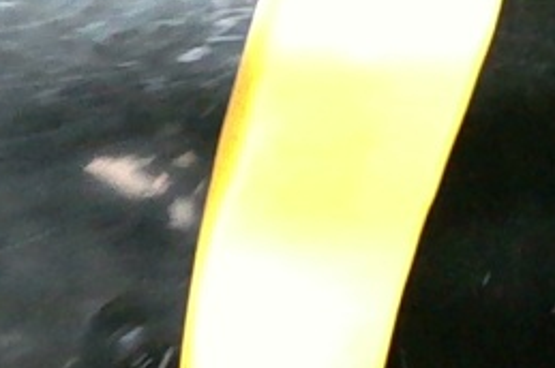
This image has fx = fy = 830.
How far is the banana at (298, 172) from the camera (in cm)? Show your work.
Physical size ≈ 3.4 cm
Edge pixels: (217, 152), (428, 205)
Size in pixels = √((428 − 217)² + (205 − 152)²) = 218 px
Depth = focal length × physical size ÷ size in pixels = 830 × 3.4 ÷ 218 = 12.9 cm
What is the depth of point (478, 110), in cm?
18.8
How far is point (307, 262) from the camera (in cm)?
12.5
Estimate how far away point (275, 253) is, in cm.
12.5
